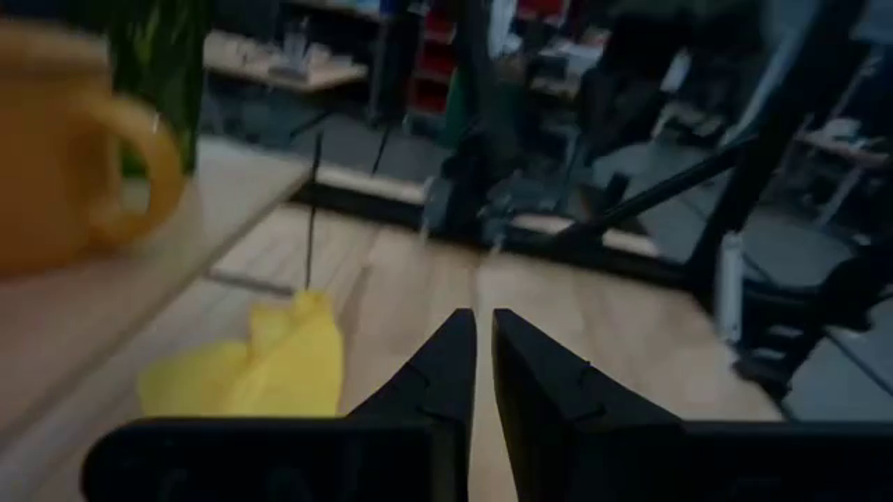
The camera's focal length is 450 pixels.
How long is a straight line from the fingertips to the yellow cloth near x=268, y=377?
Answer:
The separation between the fingertips and the yellow cloth near x=268, y=377 measures 27.1 centimetres.
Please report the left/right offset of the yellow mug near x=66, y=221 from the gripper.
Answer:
Taken left-right from the claw, the yellow mug near x=66, y=221 is located 19.0 centimetres to the left.
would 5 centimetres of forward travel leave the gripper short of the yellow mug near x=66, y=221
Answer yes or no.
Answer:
Yes.
